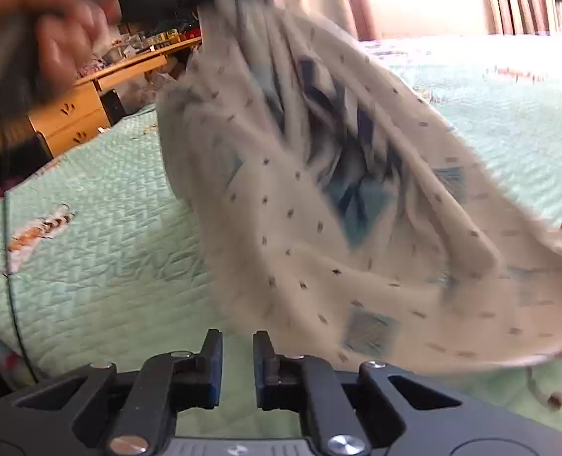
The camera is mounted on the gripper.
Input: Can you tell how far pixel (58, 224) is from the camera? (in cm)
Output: about 47.6 cm
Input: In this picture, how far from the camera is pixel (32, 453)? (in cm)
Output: about 4.2 cm
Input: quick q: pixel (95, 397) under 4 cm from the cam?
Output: no
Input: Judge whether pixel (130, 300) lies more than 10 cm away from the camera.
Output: yes
